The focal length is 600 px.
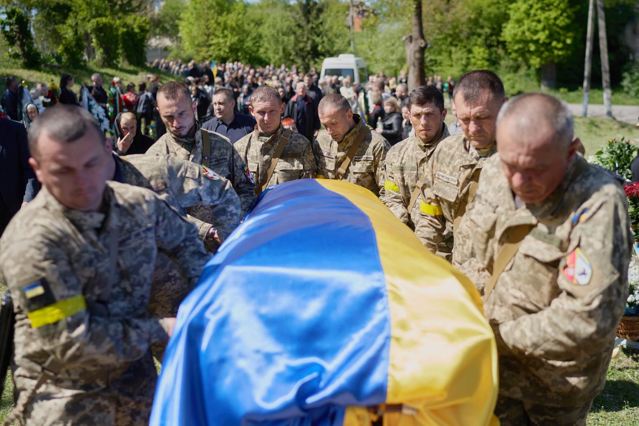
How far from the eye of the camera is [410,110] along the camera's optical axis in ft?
15.0

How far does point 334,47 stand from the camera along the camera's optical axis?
145 ft

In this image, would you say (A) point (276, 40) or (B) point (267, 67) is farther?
(A) point (276, 40)

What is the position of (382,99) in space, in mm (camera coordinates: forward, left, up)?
(14188, -1506, 2701)

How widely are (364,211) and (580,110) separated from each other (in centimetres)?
2709

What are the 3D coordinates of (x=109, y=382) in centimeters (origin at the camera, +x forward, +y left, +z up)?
(246, 87, -70)

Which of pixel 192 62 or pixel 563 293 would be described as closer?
pixel 563 293

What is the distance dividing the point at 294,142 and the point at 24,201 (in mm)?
2274

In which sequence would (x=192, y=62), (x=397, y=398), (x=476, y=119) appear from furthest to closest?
(x=192, y=62) → (x=476, y=119) → (x=397, y=398)

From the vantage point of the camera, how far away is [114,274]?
2.43 meters

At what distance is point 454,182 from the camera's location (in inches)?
145

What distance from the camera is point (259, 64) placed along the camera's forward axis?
50188 millimetres

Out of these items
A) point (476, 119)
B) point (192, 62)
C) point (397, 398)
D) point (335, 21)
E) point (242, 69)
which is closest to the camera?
point (397, 398)

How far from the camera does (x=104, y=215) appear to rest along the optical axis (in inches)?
93.8

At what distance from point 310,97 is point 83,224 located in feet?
37.1

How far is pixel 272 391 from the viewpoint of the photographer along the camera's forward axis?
2123 mm

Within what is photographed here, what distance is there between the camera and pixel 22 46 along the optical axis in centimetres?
2453

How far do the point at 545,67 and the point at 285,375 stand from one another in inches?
1442

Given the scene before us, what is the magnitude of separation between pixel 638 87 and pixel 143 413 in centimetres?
3480

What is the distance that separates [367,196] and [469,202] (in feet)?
2.43

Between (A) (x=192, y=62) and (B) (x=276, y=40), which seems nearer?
(A) (x=192, y=62)

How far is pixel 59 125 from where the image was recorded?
85.4 inches

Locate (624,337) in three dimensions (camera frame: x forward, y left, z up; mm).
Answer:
(4922, -2512, -1030)
